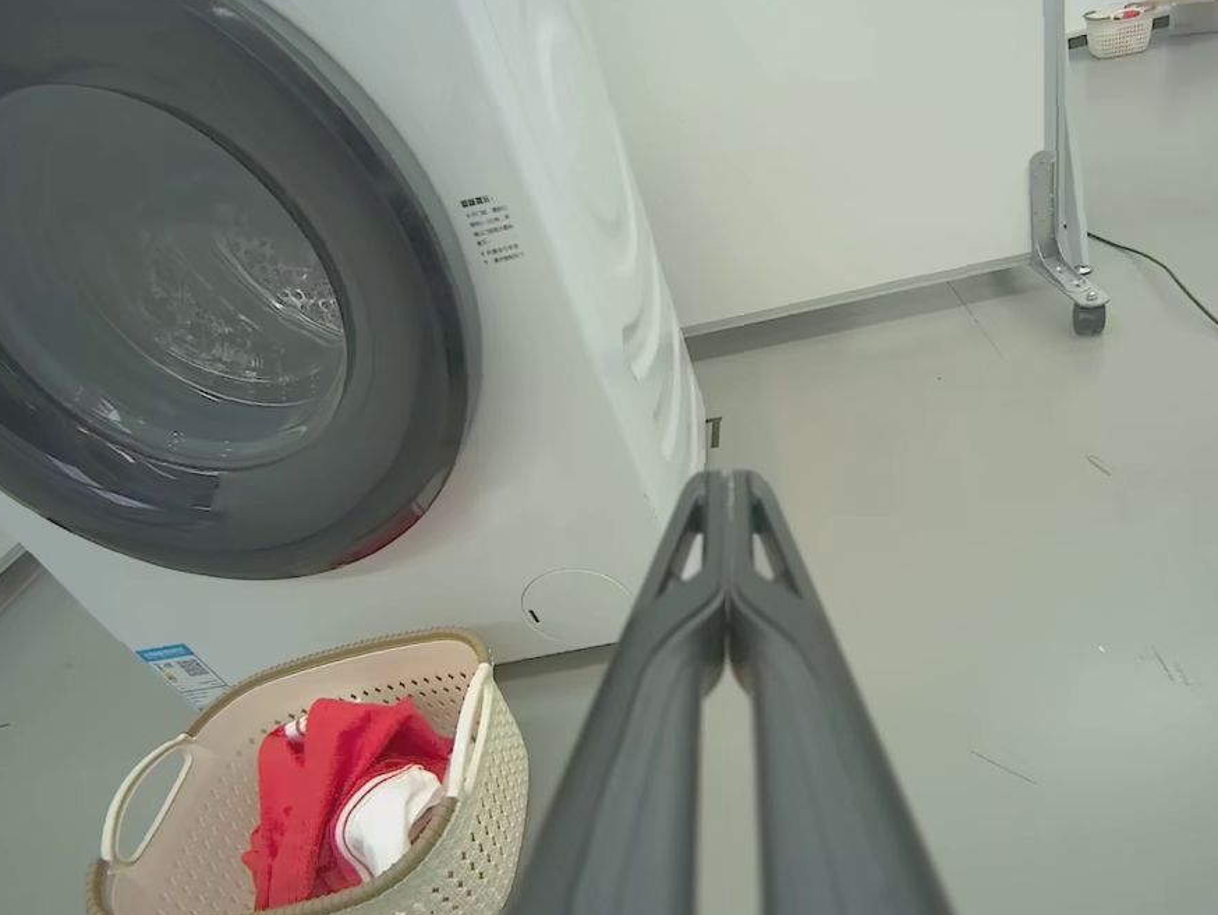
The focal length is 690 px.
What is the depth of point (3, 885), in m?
0.670
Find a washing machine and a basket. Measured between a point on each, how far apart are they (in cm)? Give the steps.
Washing machine: pixel (232, 250), depth ≈ 49.5 cm
Basket: pixel (170, 887), depth ≈ 49.8 cm
Gap across the image ≈ 47.8 cm
Depth gap = 49.8 − 49.5 = 0.3 cm
Straight-line distance = √(gap across the image² + depth gap²) = √(47.8² + 0.3²) = 47.8 cm
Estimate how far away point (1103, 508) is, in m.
0.690
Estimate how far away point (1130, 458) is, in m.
0.737
